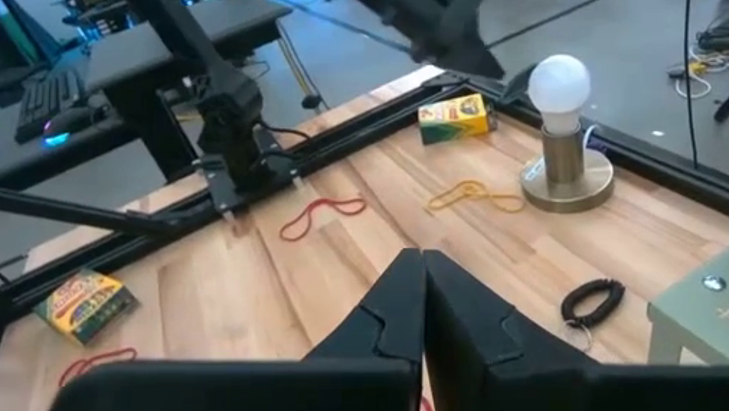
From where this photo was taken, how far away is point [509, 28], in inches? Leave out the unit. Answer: 127.0
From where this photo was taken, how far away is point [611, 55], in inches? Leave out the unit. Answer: 97.3
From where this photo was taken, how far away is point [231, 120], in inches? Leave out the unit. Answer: 23.9
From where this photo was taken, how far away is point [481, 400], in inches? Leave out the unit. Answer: 2.4
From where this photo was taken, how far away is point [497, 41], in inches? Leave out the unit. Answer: 121.4
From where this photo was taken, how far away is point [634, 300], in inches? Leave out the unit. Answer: 14.9
